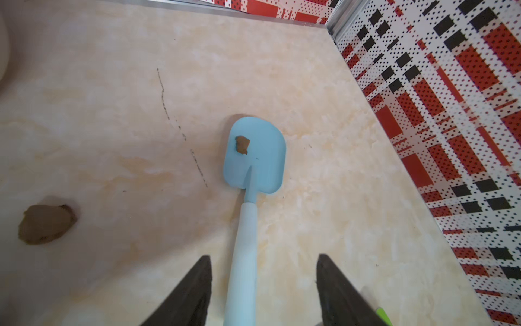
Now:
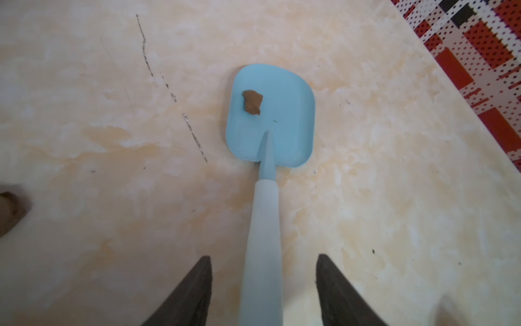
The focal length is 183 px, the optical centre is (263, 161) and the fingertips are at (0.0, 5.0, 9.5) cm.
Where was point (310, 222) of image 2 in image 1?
[277, 234]
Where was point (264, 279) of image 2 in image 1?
[246, 270]
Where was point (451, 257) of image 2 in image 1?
[371, 261]
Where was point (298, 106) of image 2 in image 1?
[274, 148]
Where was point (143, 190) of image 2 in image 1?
[161, 206]
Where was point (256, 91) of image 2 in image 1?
[245, 137]
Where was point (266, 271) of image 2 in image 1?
[247, 265]
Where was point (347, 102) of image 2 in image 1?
[310, 146]
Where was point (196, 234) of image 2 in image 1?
[198, 239]
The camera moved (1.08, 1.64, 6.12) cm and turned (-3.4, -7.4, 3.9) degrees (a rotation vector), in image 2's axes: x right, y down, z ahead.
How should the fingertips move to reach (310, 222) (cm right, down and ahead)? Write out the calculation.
Match in image 1: (277, 234)
Lens distortion: small
Without the rotation = (277, 234) rotated by (3.4, 7.4, -3.9) degrees = (305, 221)
Disparity in x = 305 - 310 = -5 px, too small to triangulate
Estimated depth ≈ 14.3 cm
Right of the camera ≈ 3.7 cm
Down from the camera ≈ 4.5 cm
From the fingertips = (right, down, depth) - fingertips = (3.7, 4.5, 14.3) - (0.0, 5.0, 9.5) = (3.7, -0.5, 4.8) cm
Between the fingers? no
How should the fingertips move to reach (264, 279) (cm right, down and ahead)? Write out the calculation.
Match in image 1: (246, 270)
Lens distortion: small, but non-square pixels can throw off triangulation
Estimated depth ≈ 10.1 cm
Right of the camera ≈ 0.1 cm
Down from the camera ≈ 6.1 cm
From the fingertips = (right, down, depth) - fingertips = (0.1, 6.1, 10.1) - (0.0, 5.0, 9.5) = (0.1, 1.1, 0.6) cm
Between the fingers? maybe
